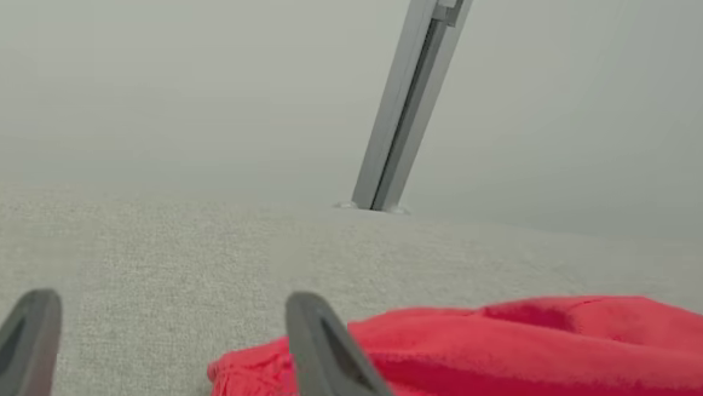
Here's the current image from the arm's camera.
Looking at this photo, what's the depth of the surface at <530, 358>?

Maybe 9.1 in.

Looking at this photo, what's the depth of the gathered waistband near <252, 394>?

Maybe 8.0 in.

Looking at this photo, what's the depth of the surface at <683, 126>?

Maybe 35.0 in.

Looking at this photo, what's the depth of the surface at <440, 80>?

Maybe 30.9 in.

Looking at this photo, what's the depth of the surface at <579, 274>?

Maybe 17.8 in.

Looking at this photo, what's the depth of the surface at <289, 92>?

Maybe 29.1 in.

